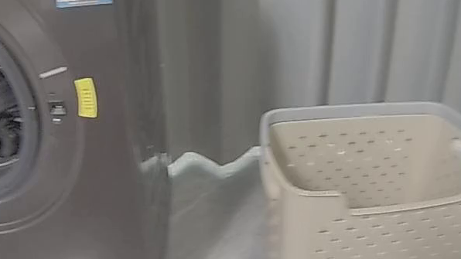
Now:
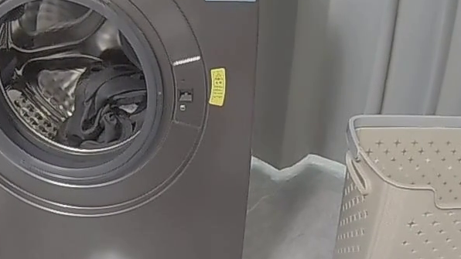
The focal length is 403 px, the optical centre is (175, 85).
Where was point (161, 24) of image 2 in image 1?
[20, 36]
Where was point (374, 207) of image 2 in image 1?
[283, 214]
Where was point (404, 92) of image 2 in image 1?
[348, 73]
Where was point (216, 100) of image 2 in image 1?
[88, 112]
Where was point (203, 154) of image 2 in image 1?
[87, 167]
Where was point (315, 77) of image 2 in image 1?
[249, 67]
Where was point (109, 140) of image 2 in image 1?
[9, 154]
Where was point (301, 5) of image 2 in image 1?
out of view
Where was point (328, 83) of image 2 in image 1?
[264, 72]
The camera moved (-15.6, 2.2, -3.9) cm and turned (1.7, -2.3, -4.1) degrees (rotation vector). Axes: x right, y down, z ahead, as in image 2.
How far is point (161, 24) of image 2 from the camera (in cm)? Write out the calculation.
Match in image 1: (20, 36)
Lens distortion: too large to triangulate
Estimated depth ~ 55.2 cm
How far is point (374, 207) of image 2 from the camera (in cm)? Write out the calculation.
Match in image 1: (283, 214)
Lens distortion: too large to triangulate
Estimated depth ~ 59.3 cm
